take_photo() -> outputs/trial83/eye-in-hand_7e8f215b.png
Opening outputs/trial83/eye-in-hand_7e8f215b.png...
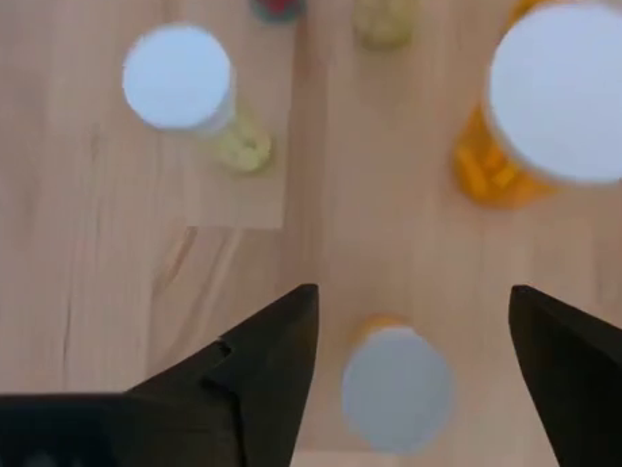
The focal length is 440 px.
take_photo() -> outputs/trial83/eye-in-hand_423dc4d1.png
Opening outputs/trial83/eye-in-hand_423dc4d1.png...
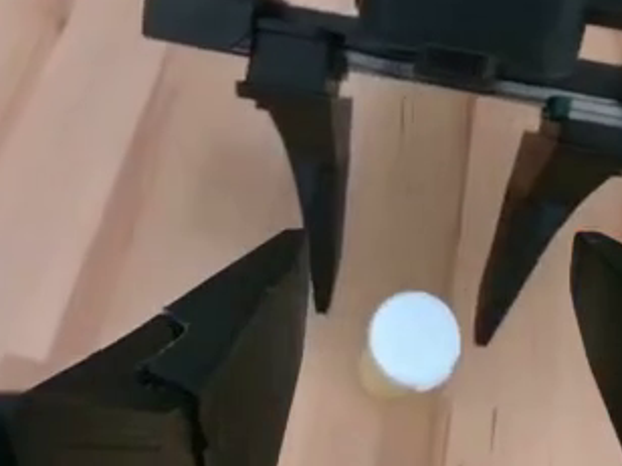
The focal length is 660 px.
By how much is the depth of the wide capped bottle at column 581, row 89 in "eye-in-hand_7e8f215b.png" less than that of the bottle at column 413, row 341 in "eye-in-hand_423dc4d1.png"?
7.9 cm.
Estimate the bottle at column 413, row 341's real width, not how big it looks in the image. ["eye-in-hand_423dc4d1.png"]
2.7 cm.
